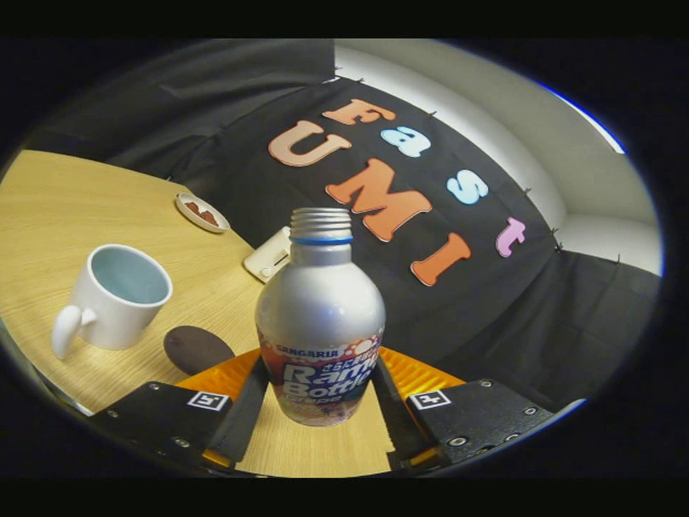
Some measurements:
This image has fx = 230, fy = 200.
How far away does the bottle seen at (320, 315) sit from the point where this was shot?
[a] 52 millimeters
[b] 92 millimeters
[c] 161 millimeters
[b] 92 millimeters
How far away does the surface at (294, 391) sit from the point where this was shot?
[a] 51 millimeters
[b] 211 millimeters
[c] 104 millimeters
[c] 104 millimeters
How far away does the surface at (353, 302) sit from the point where this was shot?
[a] 240 millimeters
[b] 154 millimeters
[c] 98 millimeters
[d] 374 millimeters
[c] 98 millimeters
